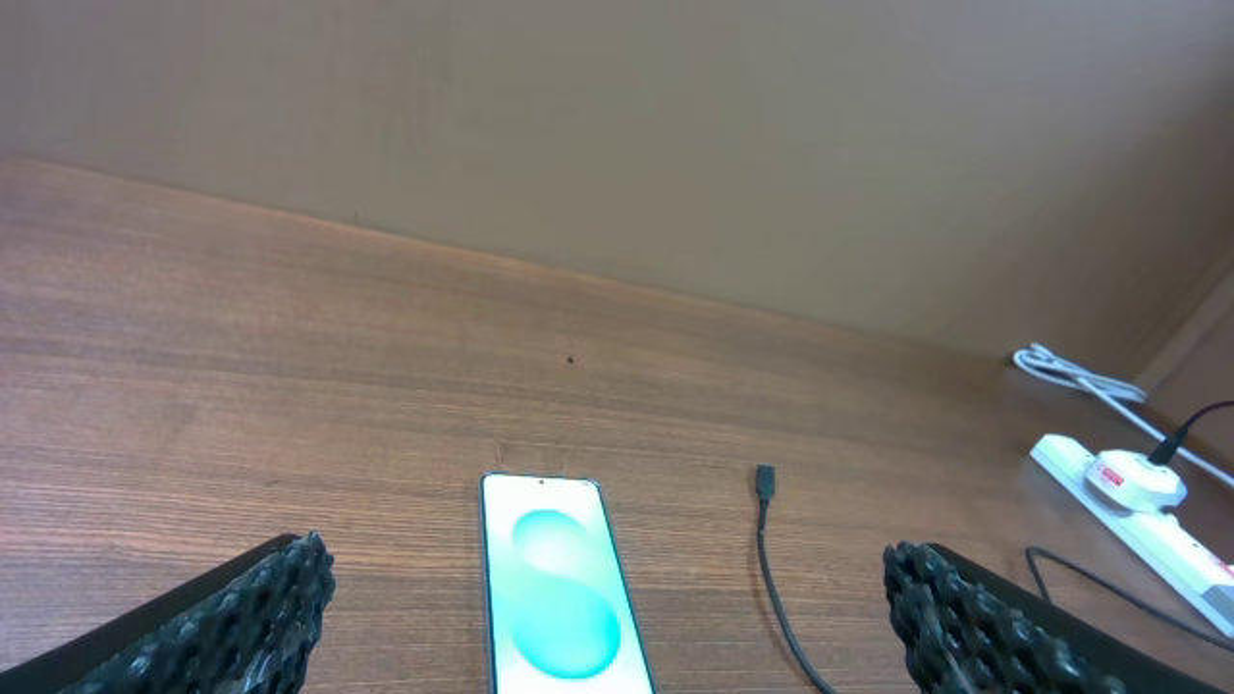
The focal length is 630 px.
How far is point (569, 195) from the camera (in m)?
0.601
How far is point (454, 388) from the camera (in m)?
0.414
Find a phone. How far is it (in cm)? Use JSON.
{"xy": [563, 627], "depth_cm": 28.1}
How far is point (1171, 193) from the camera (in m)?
0.742
